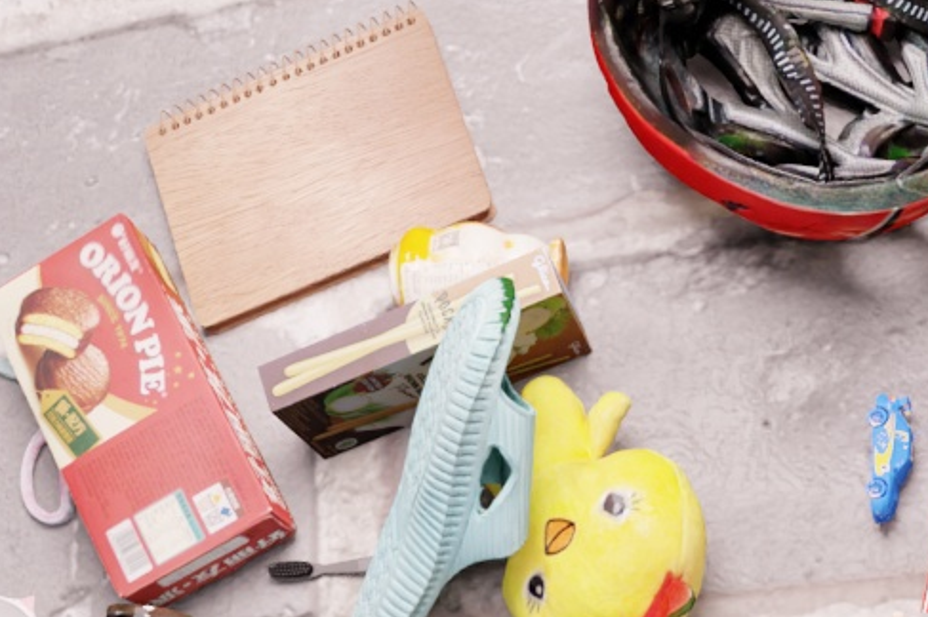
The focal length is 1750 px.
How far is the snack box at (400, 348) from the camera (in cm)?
107.3
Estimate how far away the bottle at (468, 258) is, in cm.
109.9
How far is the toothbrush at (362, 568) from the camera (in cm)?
109.8
